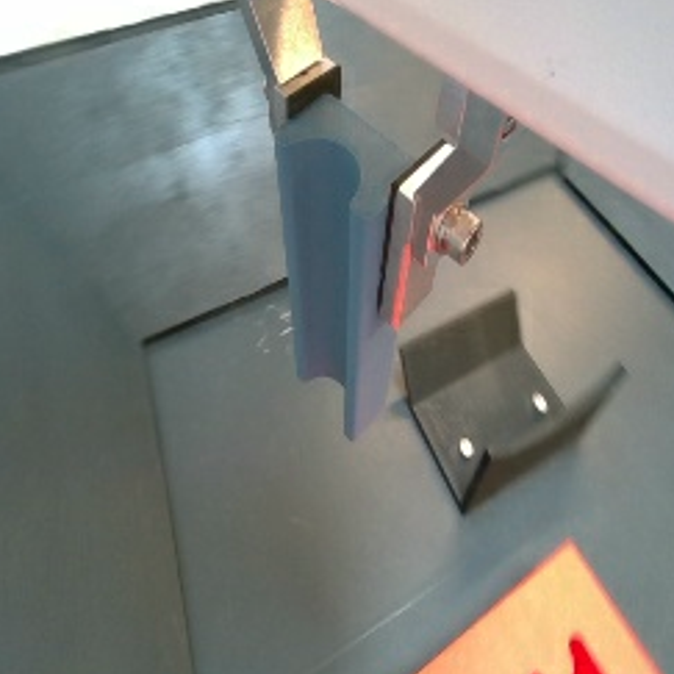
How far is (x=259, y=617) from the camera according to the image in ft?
0.983

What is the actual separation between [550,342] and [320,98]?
0.354 meters

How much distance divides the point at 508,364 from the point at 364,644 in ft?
0.715

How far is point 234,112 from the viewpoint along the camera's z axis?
41.0 centimetres

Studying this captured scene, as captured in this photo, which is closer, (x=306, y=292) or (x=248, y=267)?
(x=306, y=292)

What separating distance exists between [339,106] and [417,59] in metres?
0.385

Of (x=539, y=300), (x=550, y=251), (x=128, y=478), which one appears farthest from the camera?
(x=550, y=251)

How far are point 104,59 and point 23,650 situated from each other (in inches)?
13.61

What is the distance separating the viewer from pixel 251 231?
0.421m

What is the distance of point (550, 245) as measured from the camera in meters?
0.476

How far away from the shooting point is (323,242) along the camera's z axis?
155 millimetres

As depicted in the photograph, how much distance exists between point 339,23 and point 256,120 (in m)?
0.117

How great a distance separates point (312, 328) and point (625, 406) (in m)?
0.332

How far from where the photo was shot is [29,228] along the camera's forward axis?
36.0 cm

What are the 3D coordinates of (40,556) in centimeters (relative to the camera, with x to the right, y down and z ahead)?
(-16.9, 9.4, 24.1)

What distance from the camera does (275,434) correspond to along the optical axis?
36.6cm

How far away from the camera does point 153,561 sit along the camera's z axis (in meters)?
0.294

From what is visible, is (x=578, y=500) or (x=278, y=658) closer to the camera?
(x=278, y=658)

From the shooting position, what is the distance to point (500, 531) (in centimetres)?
33.1

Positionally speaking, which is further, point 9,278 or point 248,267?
point 248,267

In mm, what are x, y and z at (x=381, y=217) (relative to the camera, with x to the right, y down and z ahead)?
(12, -24, 114)

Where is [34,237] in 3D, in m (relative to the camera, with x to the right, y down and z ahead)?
(-0.258, -0.064, 0.360)

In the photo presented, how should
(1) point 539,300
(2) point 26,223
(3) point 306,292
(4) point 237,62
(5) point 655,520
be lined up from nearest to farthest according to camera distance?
1. (3) point 306,292
2. (5) point 655,520
3. (2) point 26,223
4. (4) point 237,62
5. (1) point 539,300
